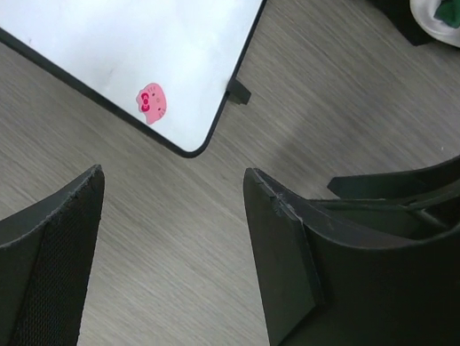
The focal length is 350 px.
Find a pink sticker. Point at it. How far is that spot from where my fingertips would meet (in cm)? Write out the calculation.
Where the fingertips would meet: at (176, 177), depth ≈ 14.9 cm
Pink sticker: at (151, 100), depth ≈ 25.3 cm
Forward = object depth − fingertip depth = 25.3 − 14.9 = 10.4 cm
Right of the fingertips ≈ -2.1 cm
Down from the fingertips ≈ -4.2 cm
Distance = √(forward² + right² + down²) = √(10.4² + (-2.1)² + (-4.2)²) = 11.4 cm
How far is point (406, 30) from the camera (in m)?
0.392
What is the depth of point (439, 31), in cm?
35.4
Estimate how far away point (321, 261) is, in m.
0.073
